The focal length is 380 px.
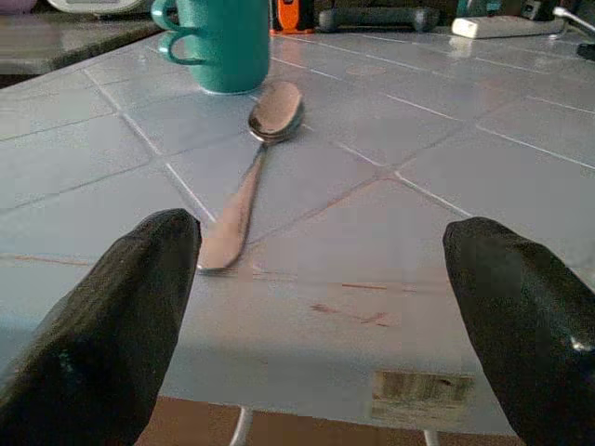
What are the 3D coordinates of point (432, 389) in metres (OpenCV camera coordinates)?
(0.044, 0.056, 0.122)

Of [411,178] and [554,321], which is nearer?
[554,321]

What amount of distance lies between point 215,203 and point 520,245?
14.9cm

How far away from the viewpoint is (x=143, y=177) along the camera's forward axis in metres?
0.220

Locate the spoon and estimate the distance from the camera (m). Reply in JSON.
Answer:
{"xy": [248, 180], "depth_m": 0.215}

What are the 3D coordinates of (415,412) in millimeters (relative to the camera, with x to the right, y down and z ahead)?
(40, 66, 128)

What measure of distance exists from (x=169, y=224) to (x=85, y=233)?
112 millimetres

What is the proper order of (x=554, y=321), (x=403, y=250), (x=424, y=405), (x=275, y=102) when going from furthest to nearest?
(x=275, y=102) > (x=403, y=250) > (x=424, y=405) > (x=554, y=321)

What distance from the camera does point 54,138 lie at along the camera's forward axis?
10.52 inches

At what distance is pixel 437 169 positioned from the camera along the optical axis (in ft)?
0.744

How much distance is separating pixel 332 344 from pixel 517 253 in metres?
0.069

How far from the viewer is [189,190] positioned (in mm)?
207

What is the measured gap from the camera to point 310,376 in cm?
12.6

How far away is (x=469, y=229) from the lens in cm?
9.2

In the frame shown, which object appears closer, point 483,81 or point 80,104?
point 80,104

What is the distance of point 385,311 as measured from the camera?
0.134m

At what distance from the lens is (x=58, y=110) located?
0.320m

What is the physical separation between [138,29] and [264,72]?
0.502m
